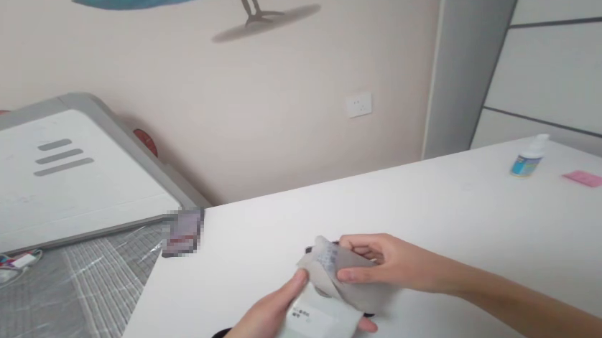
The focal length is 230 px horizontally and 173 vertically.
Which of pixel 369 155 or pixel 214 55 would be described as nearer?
pixel 214 55

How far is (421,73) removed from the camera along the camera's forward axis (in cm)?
81.2

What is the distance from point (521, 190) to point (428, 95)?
57.8 cm

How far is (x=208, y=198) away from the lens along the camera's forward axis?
0.941m

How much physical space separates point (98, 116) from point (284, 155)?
0.588 metres

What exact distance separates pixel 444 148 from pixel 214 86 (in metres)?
0.874

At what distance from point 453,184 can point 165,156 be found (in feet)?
2.940

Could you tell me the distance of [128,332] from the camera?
320 millimetres

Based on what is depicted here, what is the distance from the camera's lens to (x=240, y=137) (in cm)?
82.1

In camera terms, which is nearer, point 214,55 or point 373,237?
point 373,237

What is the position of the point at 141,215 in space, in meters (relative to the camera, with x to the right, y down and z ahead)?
(-0.618, 0.239, 0.819)

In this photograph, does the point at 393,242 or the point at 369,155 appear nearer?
the point at 393,242

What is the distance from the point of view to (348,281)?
226 mm

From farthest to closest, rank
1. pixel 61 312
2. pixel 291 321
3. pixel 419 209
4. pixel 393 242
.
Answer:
pixel 61 312 > pixel 419 209 > pixel 393 242 > pixel 291 321

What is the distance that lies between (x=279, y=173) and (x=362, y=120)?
16.73 inches

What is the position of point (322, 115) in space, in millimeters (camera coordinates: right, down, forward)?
(70, -251, 841)

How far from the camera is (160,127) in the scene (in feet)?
2.460

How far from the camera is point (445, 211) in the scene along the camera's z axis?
431mm

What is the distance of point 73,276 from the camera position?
2.247ft

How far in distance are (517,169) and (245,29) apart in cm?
75.4

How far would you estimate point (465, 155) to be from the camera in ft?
1.612

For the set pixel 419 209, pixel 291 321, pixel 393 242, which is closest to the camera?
pixel 291 321

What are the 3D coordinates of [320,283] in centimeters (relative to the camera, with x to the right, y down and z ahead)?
(1.9, 15.6, 22.5)
